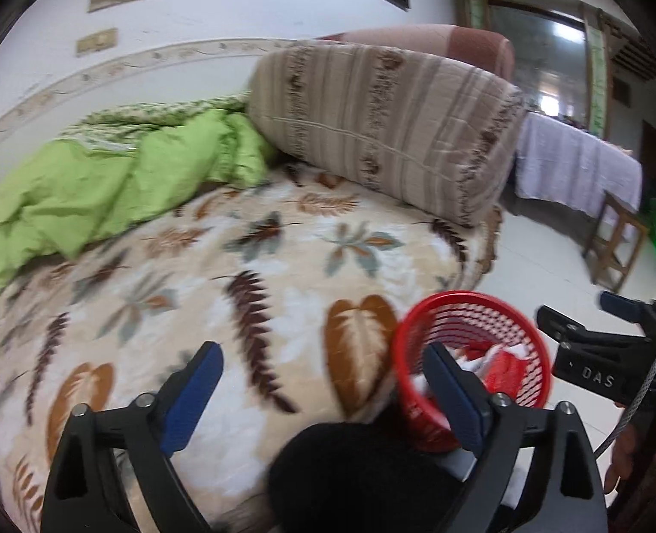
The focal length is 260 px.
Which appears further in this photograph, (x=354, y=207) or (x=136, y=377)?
(x=354, y=207)

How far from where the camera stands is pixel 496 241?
626 mm

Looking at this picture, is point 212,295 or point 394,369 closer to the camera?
point 394,369

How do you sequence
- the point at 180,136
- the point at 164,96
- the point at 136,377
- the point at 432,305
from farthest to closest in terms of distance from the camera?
1. the point at 164,96
2. the point at 180,136
3. the point at 432,305
4. the point at 136,377

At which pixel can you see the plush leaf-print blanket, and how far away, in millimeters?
(222, 277), 387 millimeters

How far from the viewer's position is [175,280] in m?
0.382

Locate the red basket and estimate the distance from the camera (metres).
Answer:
(475, 362), 0.281 metres

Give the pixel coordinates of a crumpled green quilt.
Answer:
(101,187)

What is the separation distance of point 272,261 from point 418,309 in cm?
23.3

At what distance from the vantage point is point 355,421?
0.808ft

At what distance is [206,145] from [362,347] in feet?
2.315

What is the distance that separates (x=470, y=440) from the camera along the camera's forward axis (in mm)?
61

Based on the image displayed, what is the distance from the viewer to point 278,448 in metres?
0.201

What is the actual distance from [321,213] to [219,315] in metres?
0.323

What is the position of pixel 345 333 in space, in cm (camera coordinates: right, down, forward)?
(2.1, 7.8, 30.0)

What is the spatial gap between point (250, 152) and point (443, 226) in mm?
563

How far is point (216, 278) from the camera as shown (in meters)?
0.385

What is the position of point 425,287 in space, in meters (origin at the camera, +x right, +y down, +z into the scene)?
(0.144, 0.031, 0.370)

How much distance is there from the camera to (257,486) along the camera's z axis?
6.89 inches

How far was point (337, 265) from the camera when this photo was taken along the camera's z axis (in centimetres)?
39.8
